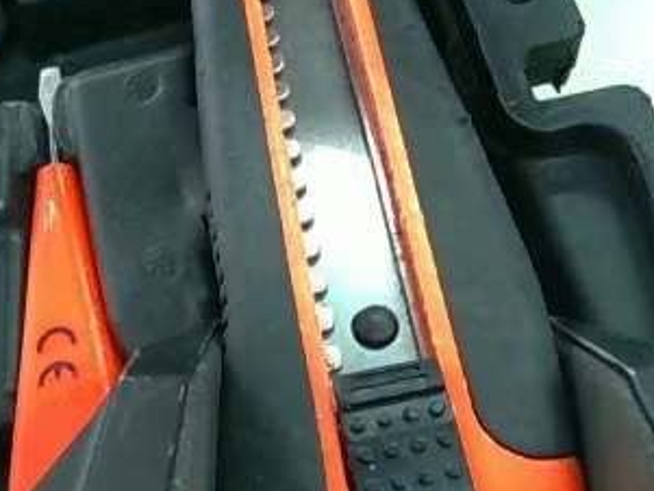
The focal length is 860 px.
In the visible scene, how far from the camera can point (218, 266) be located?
0.110 m

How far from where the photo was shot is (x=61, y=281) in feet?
0.368

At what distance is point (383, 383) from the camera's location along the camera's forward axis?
9.6 centimetres

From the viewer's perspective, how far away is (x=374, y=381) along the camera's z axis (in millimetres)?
96

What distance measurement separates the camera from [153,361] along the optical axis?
9.6cm

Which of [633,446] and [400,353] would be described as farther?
[400,353]

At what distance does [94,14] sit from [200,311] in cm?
6.6

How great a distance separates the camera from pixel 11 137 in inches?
4.82

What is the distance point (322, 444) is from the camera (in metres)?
0.091

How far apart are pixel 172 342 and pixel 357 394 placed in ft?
0.076

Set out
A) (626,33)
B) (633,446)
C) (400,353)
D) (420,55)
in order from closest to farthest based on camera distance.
(633,446), (400,353), (420,55), (626,33)

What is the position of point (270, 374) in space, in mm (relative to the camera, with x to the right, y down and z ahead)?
(-6, 15, 97)

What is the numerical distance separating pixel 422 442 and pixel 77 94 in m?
0.070

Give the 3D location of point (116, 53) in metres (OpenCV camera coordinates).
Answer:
(-0.036, -0.033, 0.148)

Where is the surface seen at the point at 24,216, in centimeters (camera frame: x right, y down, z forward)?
(-4.2, -0.4, 11.9)

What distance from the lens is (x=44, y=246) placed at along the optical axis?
11.5 centimetres

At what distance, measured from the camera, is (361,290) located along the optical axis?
105mm

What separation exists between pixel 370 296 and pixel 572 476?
32mm

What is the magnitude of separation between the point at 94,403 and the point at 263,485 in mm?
26

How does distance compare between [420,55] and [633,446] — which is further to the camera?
[420,55]

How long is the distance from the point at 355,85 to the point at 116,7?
4.8 cm

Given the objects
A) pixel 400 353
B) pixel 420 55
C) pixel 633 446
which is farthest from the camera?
pixel 420 55

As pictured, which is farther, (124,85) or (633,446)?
(124,85)
